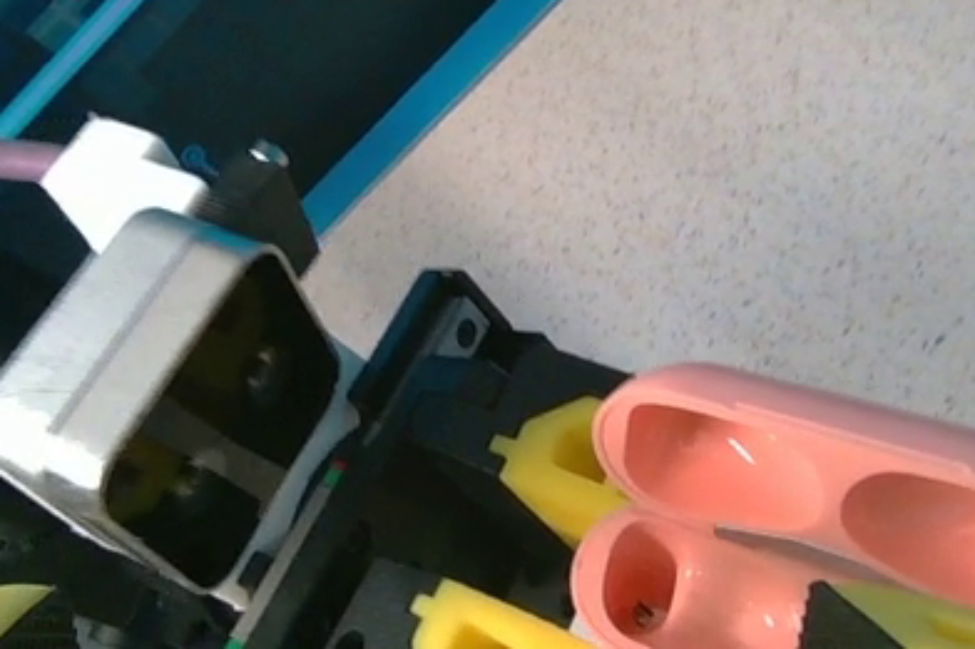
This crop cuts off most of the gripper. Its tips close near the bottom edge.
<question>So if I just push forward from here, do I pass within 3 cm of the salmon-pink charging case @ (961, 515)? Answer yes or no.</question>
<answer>No</answer>
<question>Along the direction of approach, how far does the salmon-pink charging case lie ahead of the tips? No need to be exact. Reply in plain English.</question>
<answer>The approach depth from the fingertips to the salmon-pink charging case is about 2 cm.</answer>
